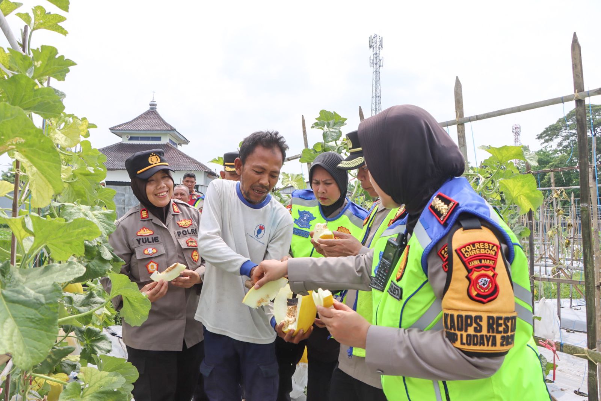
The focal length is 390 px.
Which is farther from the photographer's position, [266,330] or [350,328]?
[266,330]

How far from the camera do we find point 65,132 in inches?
47.3

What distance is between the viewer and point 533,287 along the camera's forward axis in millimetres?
3732

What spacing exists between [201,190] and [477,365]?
994 inches

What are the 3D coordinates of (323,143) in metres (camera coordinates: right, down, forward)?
(0.22, -0.54, 3.71)

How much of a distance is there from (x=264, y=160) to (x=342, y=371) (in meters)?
1.22

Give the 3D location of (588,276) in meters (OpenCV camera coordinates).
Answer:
(1.95, 0.52, 2.64)

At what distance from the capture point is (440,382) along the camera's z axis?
3.58 feet

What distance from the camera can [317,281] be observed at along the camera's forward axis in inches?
72.6

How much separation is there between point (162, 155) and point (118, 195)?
30.6ft

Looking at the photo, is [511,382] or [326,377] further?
[326,377]

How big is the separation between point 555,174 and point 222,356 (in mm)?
29716

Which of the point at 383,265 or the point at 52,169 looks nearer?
the point at 52,169

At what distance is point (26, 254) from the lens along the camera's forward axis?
2.79 ft

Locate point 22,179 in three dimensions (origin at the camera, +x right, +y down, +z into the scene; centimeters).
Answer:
(-81, -6, 114)

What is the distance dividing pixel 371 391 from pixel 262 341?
646 millimetres

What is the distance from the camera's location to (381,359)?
3.66ft

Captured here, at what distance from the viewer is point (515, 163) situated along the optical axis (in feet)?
10.4

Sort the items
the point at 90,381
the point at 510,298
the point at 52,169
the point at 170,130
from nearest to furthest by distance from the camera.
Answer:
the point at 52,169
the point at 510,298
the point at 90,381
the point at 170,130

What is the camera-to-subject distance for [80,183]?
4.24ft

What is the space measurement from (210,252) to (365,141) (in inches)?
45.2

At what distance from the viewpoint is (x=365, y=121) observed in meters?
1.33

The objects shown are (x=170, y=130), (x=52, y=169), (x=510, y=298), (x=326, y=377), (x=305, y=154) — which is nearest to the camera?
(x=52, y=169)
